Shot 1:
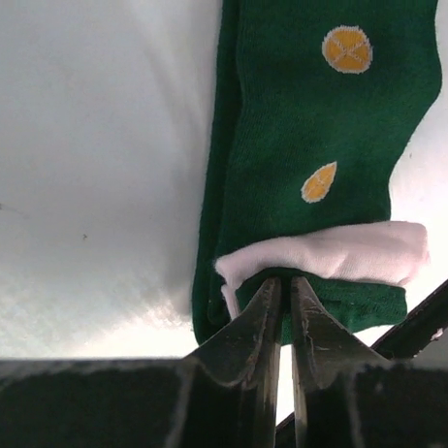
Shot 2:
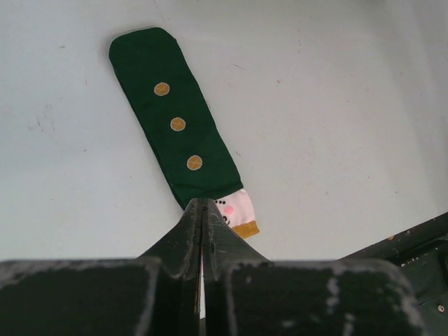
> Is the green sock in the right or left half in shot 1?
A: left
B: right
B
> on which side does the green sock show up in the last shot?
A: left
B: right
A
